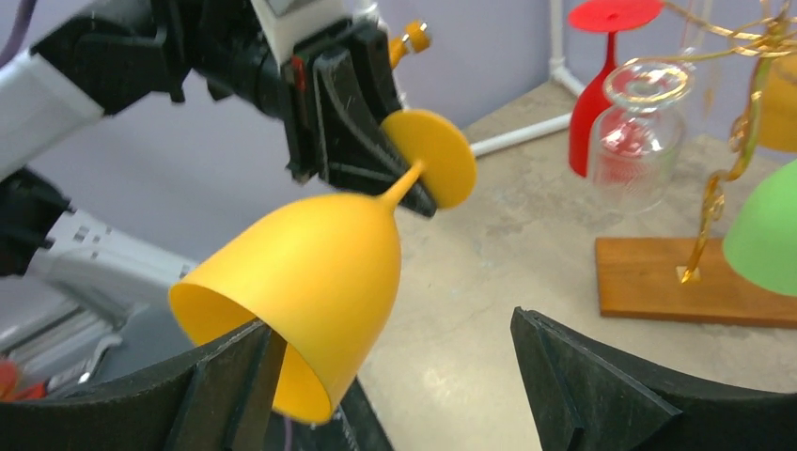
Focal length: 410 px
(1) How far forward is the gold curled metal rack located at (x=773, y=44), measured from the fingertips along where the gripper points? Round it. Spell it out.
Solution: twenty-three centimetres
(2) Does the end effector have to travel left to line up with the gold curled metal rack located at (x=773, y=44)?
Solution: no
